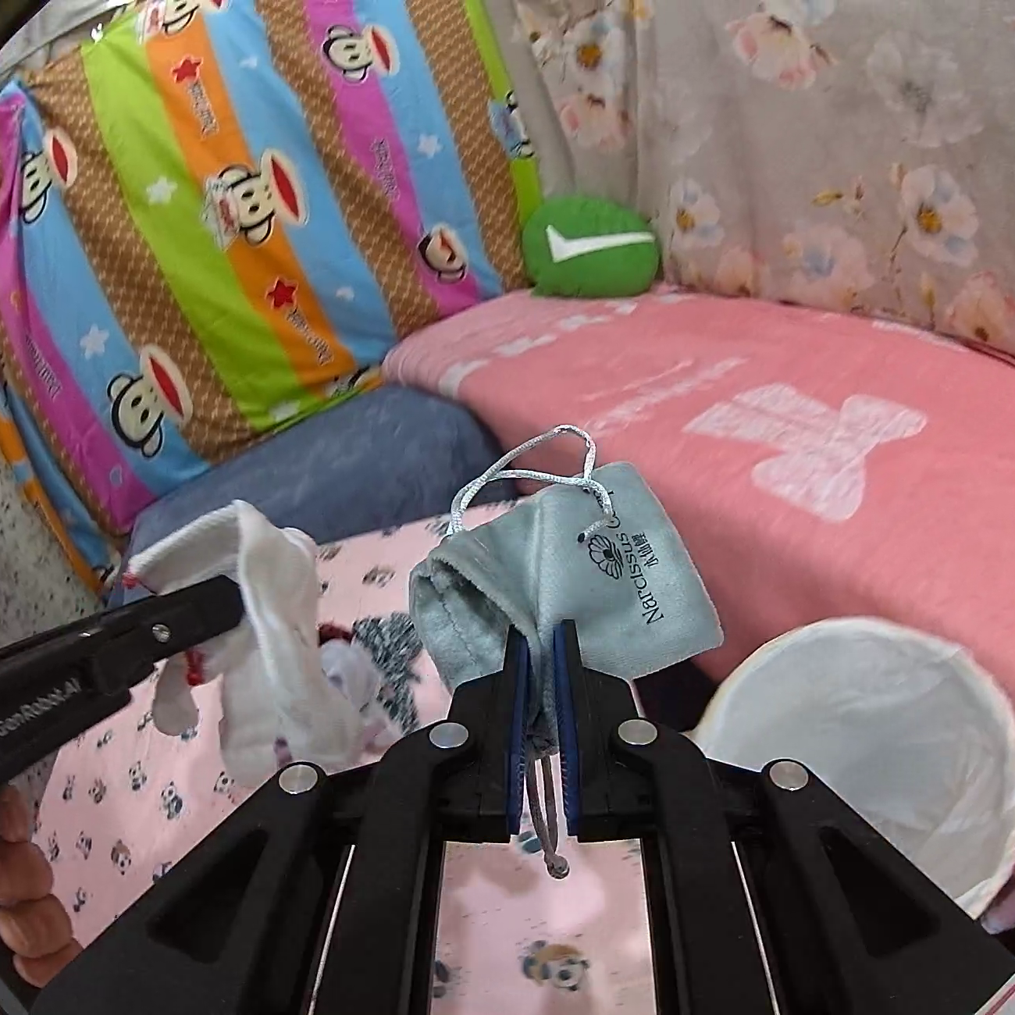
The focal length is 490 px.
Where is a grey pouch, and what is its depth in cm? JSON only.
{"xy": [589, 551], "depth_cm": 12.8}
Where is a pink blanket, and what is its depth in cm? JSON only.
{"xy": [833, 467], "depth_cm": 38.9}
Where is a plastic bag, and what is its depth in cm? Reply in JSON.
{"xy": [893, 714], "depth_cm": 29.0}
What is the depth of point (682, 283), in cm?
105.6
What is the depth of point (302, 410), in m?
0.947
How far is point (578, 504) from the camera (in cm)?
13.9
